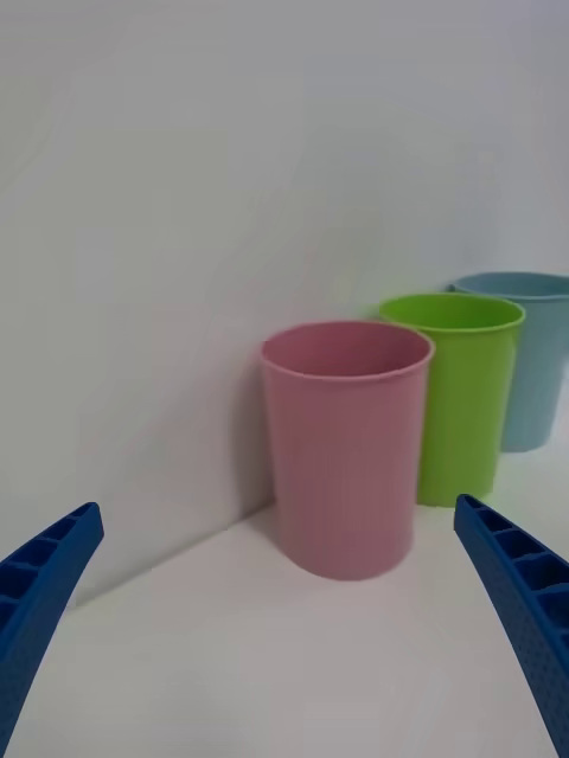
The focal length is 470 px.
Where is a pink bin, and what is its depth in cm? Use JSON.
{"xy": [346, 422], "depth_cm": 38.7}
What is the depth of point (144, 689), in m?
0.373
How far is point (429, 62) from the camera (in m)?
0.532
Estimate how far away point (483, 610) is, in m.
0.415
